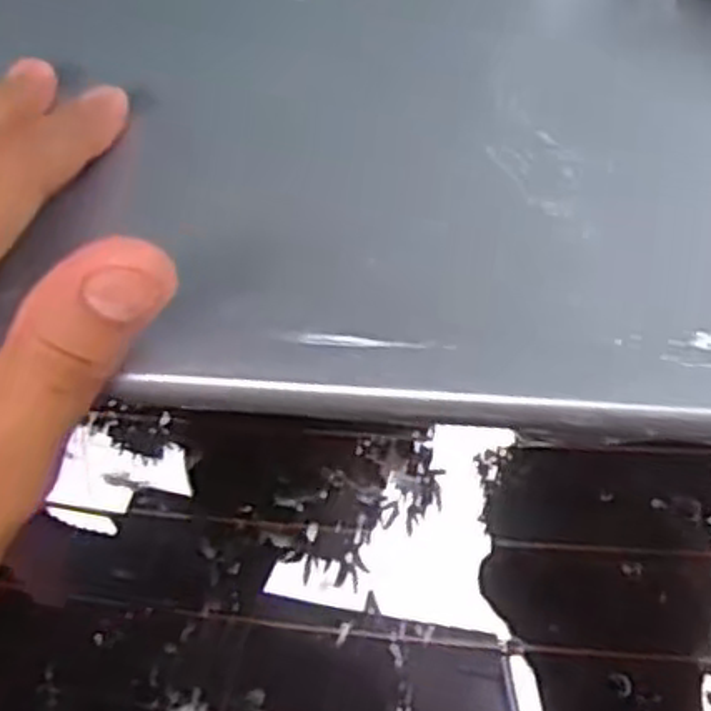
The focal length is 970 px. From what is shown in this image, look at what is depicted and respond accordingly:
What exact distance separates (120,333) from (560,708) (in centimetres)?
19.1

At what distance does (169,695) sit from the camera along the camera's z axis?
0.351m

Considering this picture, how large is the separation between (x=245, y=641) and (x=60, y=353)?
0.549ft

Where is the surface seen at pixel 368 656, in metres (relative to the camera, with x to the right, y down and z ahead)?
(0.006, 0.094, 0.329)

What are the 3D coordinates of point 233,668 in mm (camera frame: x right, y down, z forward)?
(-38, 100, 344)

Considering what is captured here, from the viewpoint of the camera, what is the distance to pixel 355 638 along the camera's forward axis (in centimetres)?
33.1

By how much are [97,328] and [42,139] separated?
0.078m

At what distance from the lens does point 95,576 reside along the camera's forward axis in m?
0.363

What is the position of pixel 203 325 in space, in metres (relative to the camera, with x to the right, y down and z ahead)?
(-0.033, -0.008, 0.224)

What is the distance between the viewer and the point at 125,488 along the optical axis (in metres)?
0.358

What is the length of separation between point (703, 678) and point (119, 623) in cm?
19.4

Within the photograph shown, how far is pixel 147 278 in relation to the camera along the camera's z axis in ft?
0.666

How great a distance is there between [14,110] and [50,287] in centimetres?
9.3

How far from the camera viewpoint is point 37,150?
255 mm

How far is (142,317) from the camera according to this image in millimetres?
210

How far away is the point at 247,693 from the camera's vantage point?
1.122 ft

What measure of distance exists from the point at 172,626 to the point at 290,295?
16.3 cm

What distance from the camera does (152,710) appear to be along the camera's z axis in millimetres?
355
